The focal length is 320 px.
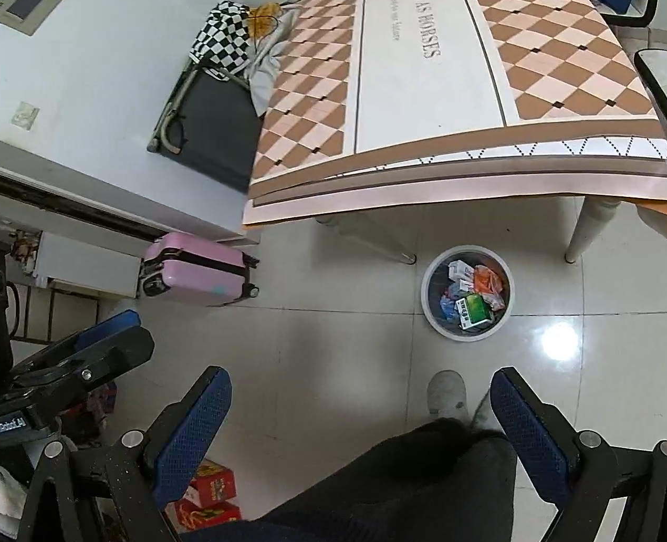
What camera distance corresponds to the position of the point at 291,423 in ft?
4.022

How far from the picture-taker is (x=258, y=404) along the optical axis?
1.333 meters

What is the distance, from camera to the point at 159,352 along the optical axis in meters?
1.867

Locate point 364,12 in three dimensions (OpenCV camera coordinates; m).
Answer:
(0.051, -0.560, 0.528)

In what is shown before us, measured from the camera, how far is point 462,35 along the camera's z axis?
390mm

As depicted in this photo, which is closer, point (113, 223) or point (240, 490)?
point (240, 490)

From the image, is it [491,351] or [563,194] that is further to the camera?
[491,351]

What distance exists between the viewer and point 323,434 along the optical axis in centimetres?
114.0

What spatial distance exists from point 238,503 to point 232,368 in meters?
0.754

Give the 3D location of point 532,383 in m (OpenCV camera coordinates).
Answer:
(0.596, 0.344, 0.797)

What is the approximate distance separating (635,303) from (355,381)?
3.301ft

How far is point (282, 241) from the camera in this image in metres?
1.441

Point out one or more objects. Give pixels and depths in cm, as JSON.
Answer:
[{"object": "green carton", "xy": [473, 310], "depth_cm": 78.2}, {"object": "pink suitcase", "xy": [200, 270], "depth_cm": 121.5}]

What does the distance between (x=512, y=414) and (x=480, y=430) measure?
87.5 centimetres

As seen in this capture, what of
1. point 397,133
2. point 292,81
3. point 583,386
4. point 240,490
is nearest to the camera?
point 397,133

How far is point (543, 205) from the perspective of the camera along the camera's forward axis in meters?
0.876

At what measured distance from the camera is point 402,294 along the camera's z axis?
1.093m

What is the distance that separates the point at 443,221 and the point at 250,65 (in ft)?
3.229
